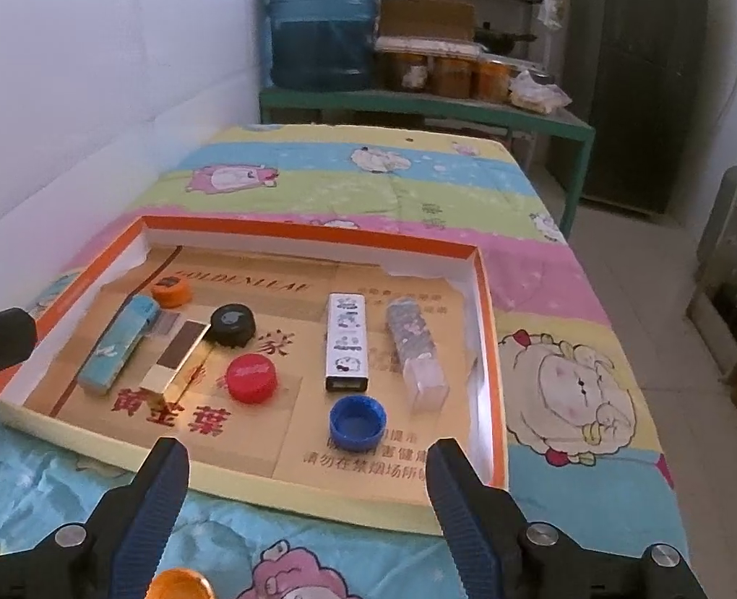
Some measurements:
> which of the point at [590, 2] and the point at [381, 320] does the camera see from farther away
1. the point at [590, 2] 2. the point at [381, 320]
1
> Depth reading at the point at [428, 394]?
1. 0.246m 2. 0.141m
1
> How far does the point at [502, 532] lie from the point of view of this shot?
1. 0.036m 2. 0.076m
2
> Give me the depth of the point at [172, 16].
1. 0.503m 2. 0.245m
1
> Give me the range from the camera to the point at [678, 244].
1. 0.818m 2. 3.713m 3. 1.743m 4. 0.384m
3
